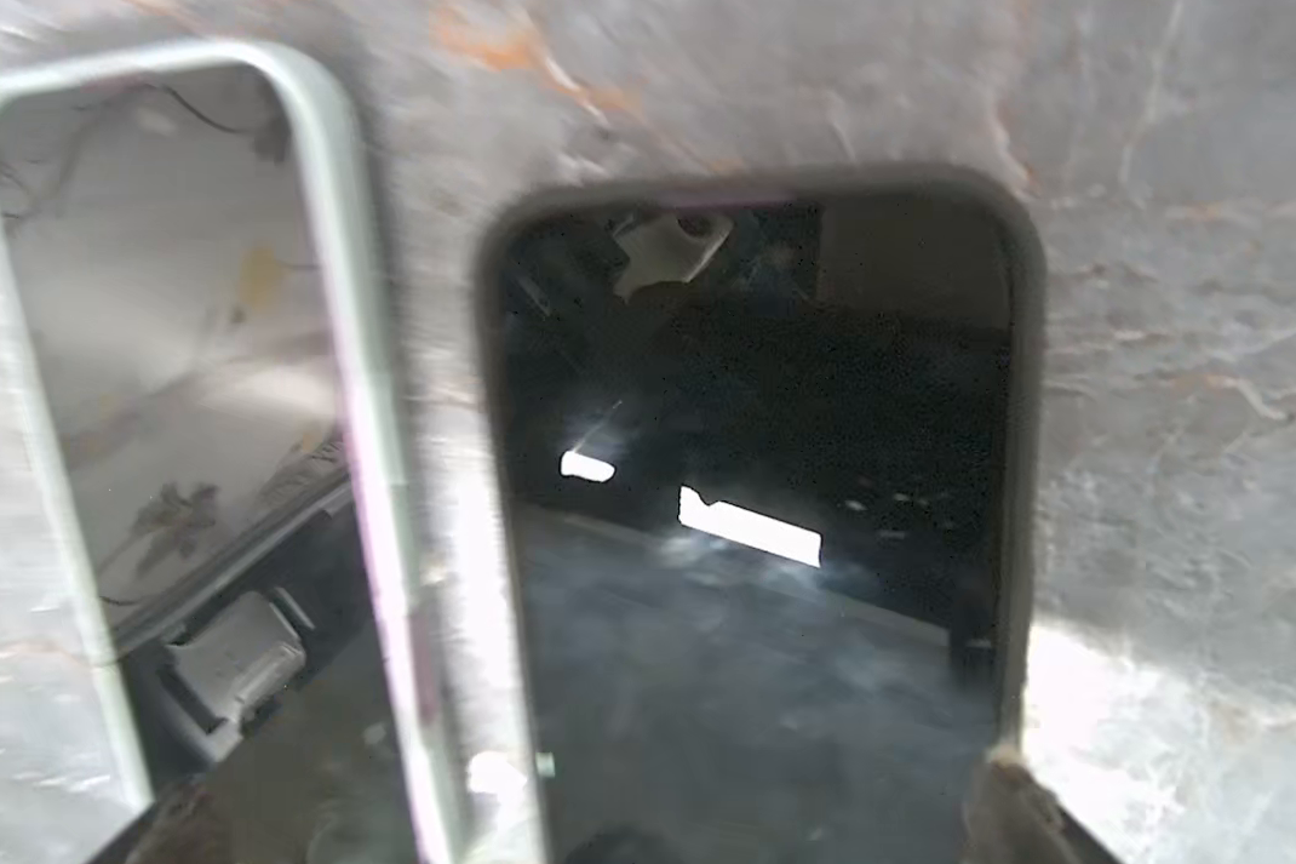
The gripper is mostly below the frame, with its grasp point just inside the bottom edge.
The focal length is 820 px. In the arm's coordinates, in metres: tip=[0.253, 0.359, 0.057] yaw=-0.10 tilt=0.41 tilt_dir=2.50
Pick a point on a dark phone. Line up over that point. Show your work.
Dark phone: at (762, 539)
Where the gripper would land: (668, 639)
Error right in the image ≈ 0.013 m
Error up in the image ≈ 0.018 m
Image right, in the arm's axes = (cos(yaw), sin(yaw)) = (cos(-0.10), sin(-0.10)) = (0.995, -0.100)
Image up, in the arm's axes = (-sin(yaw), cos(yaw)) = (0.100, 0.995)
Move = error right * image right + error up * image up = 0.013 * (0.995, -0.100) + 0.018 * (0.100, 0.995) = (0.015, 0.017) m
Target = tip + move = (0.253, 0.359) + (0.015, 0.017) = (0.268, 0.376) m
Length of the move = sqrt(0.015^2 + 0.017^2) = 0.023 m
Lined up to begin with (within 0.02 m)? 0.023 >= 0.02, so no
